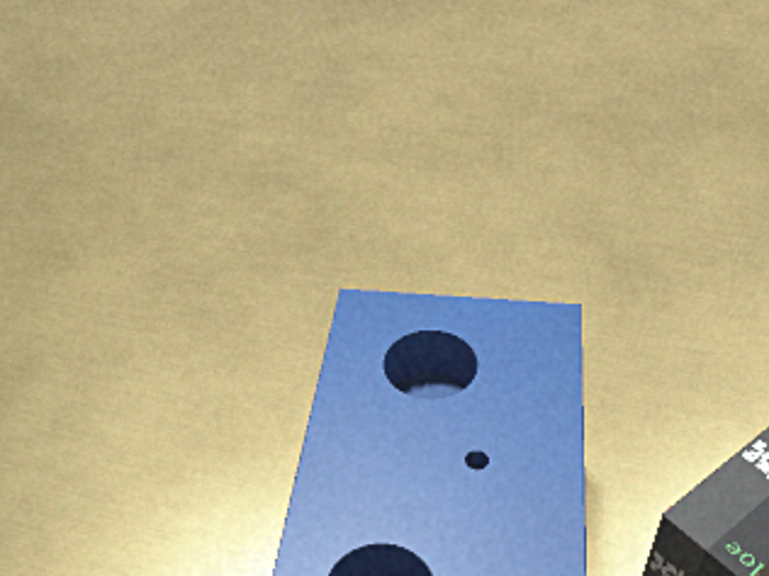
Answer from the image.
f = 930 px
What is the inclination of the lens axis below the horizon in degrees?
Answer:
43°
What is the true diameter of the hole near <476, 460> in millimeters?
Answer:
6 mm
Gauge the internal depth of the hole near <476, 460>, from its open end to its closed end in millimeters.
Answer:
5 mm
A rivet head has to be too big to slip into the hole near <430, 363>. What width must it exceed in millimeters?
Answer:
24 mm
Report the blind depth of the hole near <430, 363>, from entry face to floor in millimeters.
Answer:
16 mm
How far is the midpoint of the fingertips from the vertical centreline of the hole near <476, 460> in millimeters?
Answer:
71 mm
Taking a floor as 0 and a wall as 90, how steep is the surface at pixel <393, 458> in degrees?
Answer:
0°
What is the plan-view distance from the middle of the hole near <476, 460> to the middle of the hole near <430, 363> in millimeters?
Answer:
32 mm
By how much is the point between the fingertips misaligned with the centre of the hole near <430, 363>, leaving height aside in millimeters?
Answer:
102 mm
